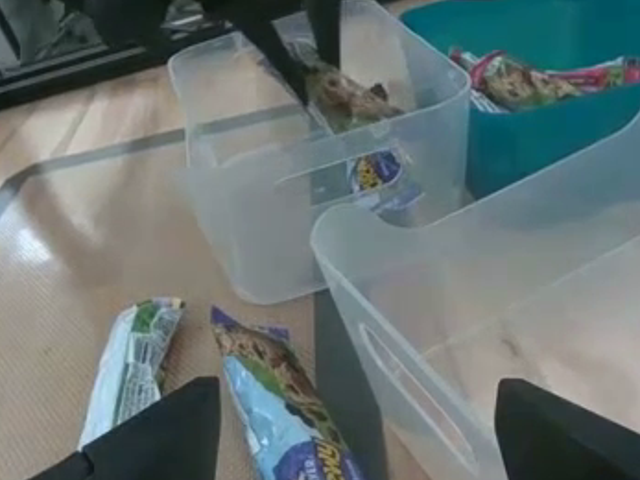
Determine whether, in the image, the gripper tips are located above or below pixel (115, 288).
below
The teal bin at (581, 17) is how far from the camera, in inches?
15.5
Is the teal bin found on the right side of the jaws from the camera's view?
yes
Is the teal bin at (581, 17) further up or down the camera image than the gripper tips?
up
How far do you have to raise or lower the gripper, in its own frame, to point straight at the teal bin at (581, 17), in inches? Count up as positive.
3.5
